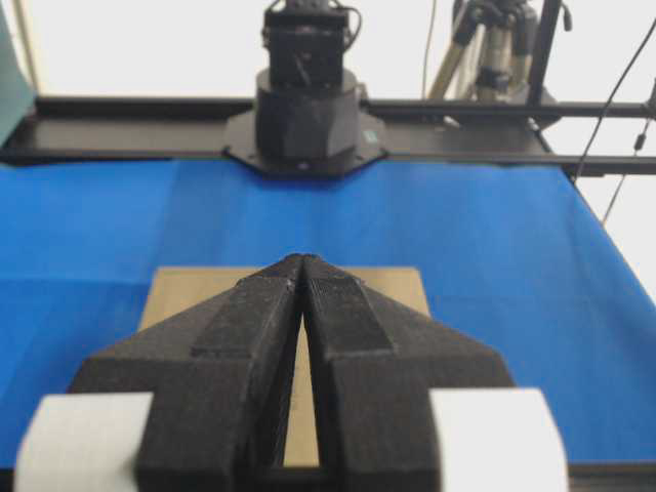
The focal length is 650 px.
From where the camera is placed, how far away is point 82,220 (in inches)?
24.93

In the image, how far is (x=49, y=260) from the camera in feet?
1.914

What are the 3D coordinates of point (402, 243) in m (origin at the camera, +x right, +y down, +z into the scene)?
(0.080, 0.002, 0.607)

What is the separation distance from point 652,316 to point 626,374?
81 millimetres

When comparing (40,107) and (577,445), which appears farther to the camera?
(40,107)

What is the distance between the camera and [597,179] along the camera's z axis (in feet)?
2.493

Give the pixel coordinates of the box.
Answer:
(186, 292)

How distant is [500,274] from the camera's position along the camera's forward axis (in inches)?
22.75

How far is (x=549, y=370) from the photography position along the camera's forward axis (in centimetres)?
49.1

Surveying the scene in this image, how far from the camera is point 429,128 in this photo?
803 mm

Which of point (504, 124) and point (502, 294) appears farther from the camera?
point (504, 124)

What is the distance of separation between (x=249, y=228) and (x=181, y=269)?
14.3 centimetres

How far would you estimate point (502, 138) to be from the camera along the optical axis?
0.778m

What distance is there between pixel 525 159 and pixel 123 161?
454 millimetres

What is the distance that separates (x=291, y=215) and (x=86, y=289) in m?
0.203

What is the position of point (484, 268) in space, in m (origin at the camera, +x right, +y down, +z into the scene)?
(0.150, 0.023, 0.584)

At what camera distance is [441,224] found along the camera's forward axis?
63.4 centimetres
